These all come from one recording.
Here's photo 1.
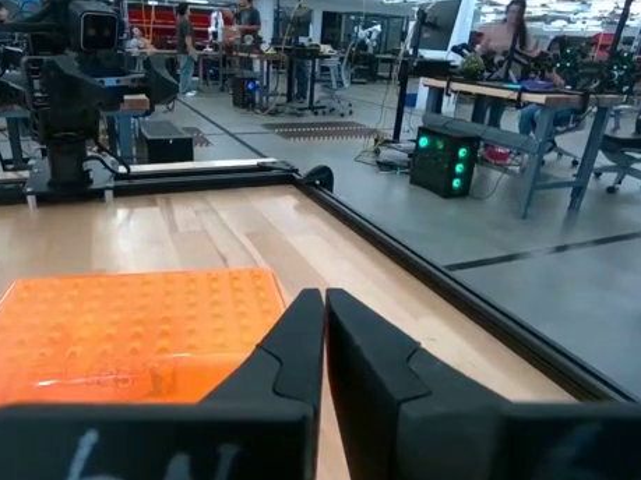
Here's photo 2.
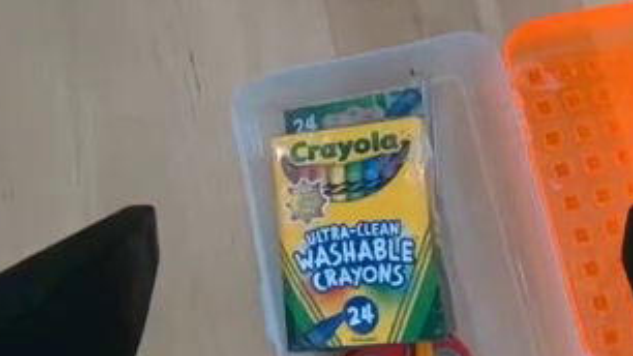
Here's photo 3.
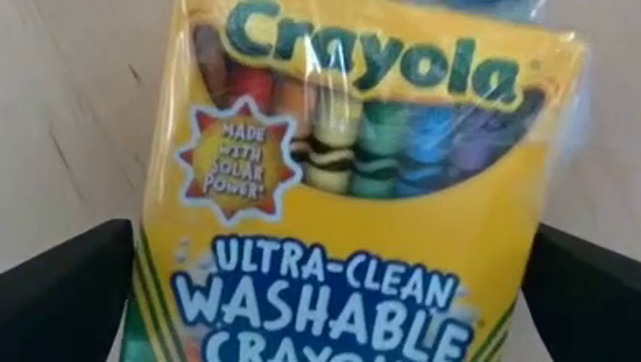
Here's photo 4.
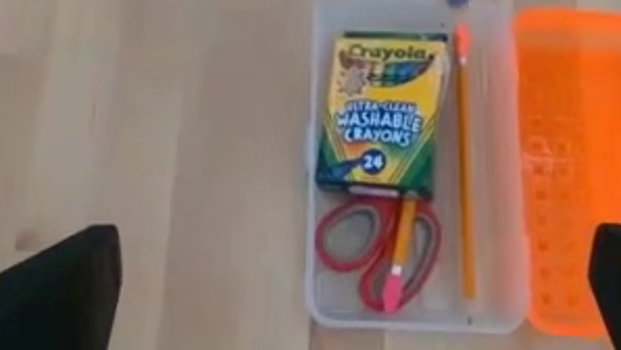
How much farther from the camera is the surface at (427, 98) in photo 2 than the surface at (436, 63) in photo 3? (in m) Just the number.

0.24

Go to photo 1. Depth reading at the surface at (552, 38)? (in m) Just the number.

3.55

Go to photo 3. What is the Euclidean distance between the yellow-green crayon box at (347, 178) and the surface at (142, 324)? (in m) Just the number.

0.04

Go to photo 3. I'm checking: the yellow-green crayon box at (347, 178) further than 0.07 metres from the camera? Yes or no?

Yes.

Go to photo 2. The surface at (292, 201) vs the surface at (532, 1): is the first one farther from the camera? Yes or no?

No.

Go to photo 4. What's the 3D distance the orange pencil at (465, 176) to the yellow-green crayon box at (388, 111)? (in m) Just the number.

0.08

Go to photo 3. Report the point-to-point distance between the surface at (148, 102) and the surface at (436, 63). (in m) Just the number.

0.07

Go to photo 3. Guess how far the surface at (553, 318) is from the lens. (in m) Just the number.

0.10

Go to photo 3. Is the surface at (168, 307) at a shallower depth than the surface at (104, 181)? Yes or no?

Yes.

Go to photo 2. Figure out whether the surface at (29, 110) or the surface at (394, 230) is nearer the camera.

surface at (394, 230)

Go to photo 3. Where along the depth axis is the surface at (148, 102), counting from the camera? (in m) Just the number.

0.12

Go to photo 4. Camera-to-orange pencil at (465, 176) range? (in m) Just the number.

0.46

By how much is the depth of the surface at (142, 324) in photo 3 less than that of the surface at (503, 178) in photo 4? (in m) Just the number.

0.37

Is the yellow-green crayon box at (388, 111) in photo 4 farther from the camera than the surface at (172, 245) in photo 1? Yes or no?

No.

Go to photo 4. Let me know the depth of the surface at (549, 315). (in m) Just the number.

0.45

